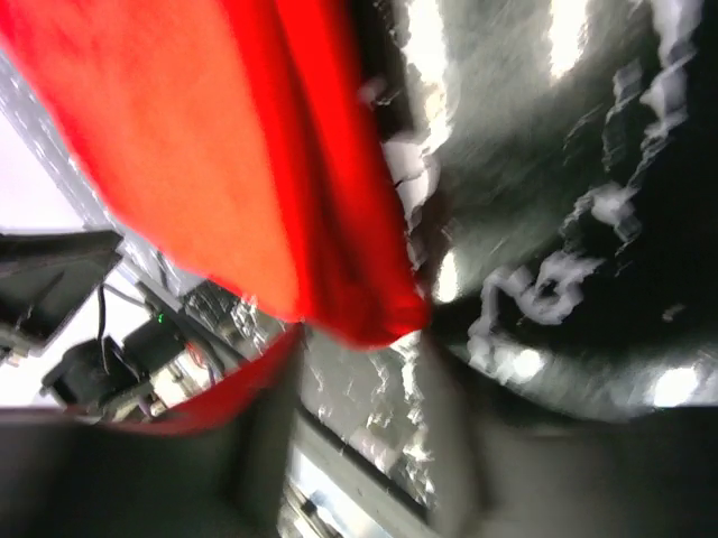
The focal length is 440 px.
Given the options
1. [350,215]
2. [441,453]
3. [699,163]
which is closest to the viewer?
[699,163]

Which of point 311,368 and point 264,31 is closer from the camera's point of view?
point 264,31

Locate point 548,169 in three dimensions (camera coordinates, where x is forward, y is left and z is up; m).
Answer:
(0.079, -0.033, 0.019)

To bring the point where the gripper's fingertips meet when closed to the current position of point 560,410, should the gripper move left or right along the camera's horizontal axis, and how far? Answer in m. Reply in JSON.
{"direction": "right", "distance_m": 0.056}

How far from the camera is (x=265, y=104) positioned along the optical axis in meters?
0.101

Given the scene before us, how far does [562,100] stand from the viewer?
7.0 centimetres

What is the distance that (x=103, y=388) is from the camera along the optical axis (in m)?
0.495

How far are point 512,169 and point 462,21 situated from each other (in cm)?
2.8

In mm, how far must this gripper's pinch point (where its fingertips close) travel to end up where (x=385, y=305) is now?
22

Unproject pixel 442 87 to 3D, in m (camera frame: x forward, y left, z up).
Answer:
(0.084, -0.015, 0.036)

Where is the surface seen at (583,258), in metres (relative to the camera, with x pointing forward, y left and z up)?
(0.085, -0.043, 0.003)

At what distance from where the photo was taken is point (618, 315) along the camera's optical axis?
88mm

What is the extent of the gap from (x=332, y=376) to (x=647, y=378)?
180 millimetres

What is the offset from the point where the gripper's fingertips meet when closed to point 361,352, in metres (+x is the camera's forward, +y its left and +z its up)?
(0.048, -0.001, -0.016)

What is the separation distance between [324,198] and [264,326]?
7.63 inches

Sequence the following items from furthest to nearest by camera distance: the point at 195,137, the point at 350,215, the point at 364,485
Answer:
the point at 364,485, the point at 195,137, the point at 350,215

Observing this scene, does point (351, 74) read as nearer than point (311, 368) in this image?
Yes

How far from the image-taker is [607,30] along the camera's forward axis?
0.060 metres

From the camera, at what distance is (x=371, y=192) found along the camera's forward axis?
0.108 m

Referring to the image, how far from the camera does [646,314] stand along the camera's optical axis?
3.26 inches

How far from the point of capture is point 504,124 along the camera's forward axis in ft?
0.262

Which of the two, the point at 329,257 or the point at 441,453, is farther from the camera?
the point at 329,257

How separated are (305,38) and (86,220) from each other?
2.183 feet

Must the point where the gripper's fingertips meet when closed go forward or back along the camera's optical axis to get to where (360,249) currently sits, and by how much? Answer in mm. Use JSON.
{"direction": "back", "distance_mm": 28}

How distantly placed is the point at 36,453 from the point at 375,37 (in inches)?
3.42

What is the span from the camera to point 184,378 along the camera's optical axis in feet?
4.875

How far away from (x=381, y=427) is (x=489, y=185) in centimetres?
18.7
